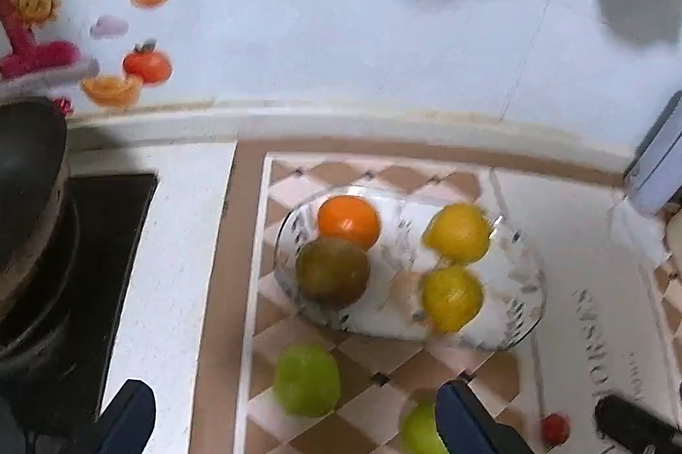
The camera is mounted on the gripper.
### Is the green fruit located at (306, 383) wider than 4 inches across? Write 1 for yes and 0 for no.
0

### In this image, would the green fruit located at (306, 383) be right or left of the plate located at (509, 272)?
left

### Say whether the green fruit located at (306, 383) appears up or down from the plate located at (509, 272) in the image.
down

